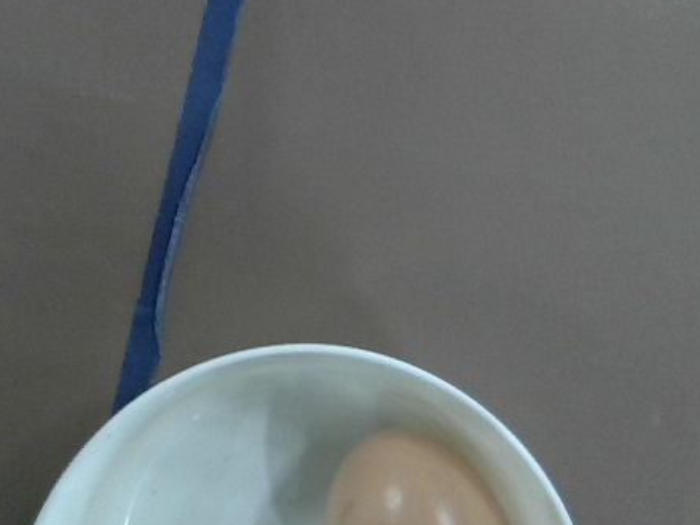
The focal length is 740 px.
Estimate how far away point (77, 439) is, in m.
0.20
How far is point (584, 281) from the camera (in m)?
0.21
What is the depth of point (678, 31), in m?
0.21
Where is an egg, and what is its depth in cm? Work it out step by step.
Position in the image: (418, 509)
Edge pixels: (329, 500), (495, 500)
Size in the image = 495 - 329 = 166 px
Real size ≈ 3.8 cm
Depth = focal length * real size / size in the image = 740 * 3.8 / 166 = 16.9 cm
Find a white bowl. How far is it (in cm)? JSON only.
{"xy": [291, 355], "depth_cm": 15.8}
